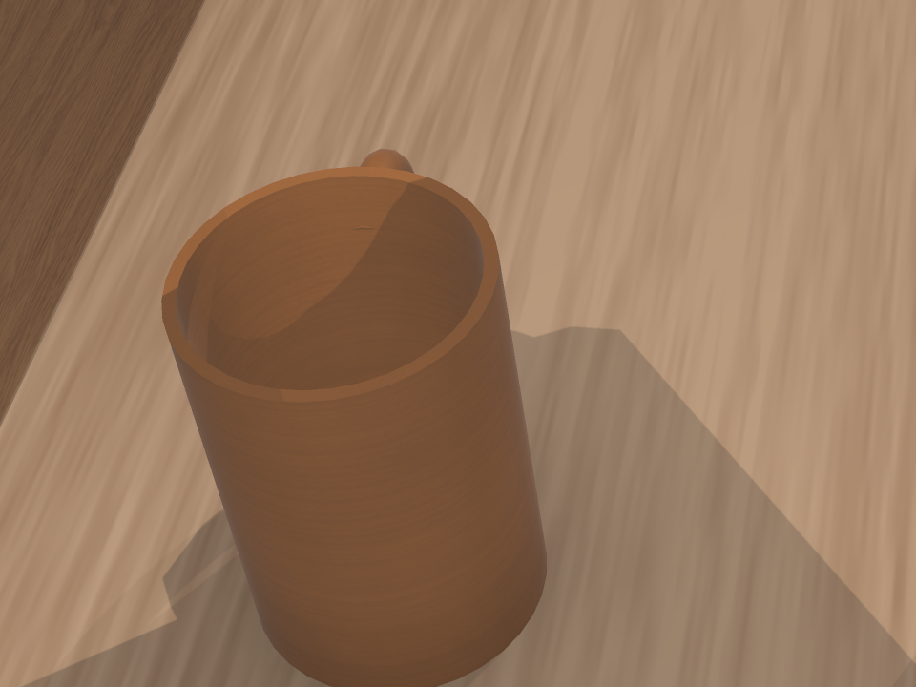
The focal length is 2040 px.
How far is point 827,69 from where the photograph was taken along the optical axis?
58.5 cm

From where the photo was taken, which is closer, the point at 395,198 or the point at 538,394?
the point at 395,198

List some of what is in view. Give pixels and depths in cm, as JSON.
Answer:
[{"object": "mug", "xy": [379, 470], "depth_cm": 39.9}]

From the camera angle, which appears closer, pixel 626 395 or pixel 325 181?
pixel 325 181

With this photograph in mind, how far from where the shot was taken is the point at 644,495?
0.480 meters

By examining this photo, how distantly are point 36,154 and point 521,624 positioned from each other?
141.9 cm

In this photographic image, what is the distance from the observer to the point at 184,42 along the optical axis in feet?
2.090

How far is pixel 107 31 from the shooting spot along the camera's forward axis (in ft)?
6.302

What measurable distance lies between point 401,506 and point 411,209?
0.214ft

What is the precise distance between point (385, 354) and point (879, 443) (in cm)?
11.9

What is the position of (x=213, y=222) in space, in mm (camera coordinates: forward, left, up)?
(425, 51, 25)

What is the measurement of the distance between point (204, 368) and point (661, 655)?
12.5 centimetres

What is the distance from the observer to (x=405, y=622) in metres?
0.432

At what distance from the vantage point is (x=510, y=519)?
1.423 ft

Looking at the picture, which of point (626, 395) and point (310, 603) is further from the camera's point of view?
point (626, 395)

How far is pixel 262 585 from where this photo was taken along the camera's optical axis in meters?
0.440

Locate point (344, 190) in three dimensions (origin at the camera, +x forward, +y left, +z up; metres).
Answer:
(0.433, 0.024, 0.032)

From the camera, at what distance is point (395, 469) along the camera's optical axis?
1.312ft
